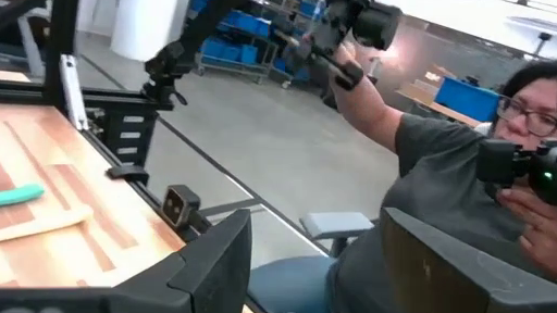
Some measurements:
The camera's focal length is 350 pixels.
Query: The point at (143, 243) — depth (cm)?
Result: Maybe 44.7 centimetres.
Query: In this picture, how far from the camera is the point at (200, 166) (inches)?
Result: That's 102.1 inches.
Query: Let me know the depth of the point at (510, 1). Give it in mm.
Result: That's 3894 millimetres.
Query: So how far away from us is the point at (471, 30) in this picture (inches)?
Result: I'd say 164.6 inches.
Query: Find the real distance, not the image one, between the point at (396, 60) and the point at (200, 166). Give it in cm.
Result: Close to 319.0 centimetres.
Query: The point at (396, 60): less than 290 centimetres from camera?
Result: No
